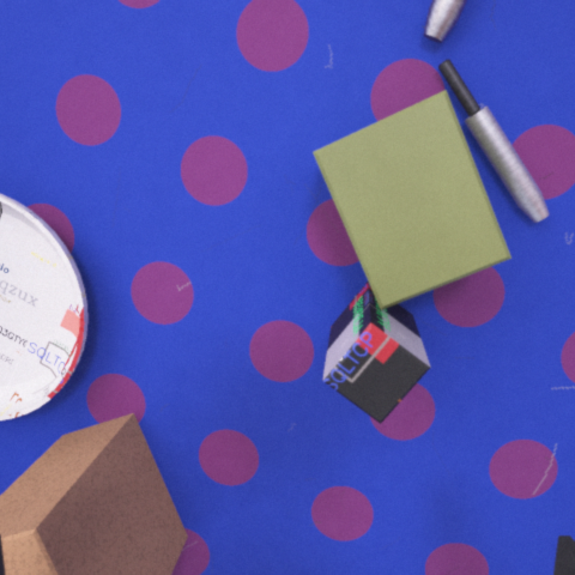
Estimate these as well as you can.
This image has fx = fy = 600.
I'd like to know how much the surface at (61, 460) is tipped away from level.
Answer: 90°
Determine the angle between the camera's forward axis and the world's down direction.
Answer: 14°
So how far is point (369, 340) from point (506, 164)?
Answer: 7 cm
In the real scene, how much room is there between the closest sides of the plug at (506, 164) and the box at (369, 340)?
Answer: 5 cm
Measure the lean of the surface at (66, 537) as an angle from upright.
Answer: 0°
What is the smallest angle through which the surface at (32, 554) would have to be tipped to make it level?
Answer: 0°
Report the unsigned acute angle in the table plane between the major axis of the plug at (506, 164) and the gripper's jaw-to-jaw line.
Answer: 55°
